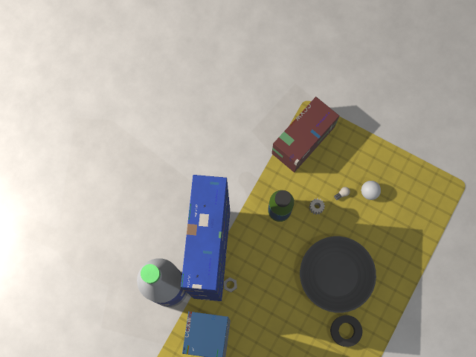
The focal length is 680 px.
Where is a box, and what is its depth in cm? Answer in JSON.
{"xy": [206, 238], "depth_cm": 110.3}
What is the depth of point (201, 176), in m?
1.127
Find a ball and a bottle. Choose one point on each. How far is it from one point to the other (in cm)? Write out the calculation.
Ball: at (370, 190), depth ≈ 138.6 cm
Bottle: at (280, 205), depth ≈ 129.6 cm
Difference across the image ≈ 19.0 cm
Depth difference = 138.6 - 129.6 = 9.0 cm
Total distance = √(difference across the image² + depth difference²) = √(19.0² + 9.0²) = 21.0 cm
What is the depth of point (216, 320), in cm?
115.7
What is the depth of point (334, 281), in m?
1.379
